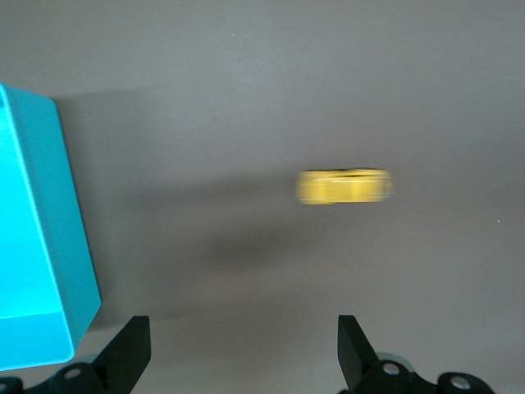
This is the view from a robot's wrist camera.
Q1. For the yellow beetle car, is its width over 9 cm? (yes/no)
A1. No

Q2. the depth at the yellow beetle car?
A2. Roughly 44.9 cm

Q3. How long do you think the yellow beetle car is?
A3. Roughly 13.8 cm

